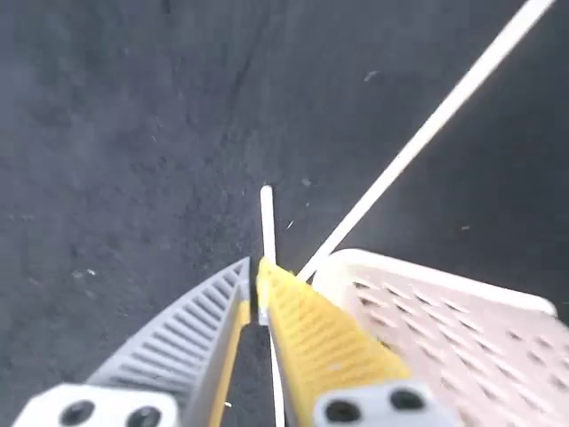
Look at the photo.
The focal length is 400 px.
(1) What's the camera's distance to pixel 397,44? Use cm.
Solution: roughly 18.7 centimetres
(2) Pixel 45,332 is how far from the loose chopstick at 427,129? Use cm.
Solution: roughly 23.9 centimetres
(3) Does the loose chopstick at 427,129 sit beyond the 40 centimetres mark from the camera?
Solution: no
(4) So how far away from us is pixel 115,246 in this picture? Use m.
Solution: roughly 0.220 metres
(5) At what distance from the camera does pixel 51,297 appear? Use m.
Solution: roughly 0.229 metres
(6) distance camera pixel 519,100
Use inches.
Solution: roughly 7.7 inches
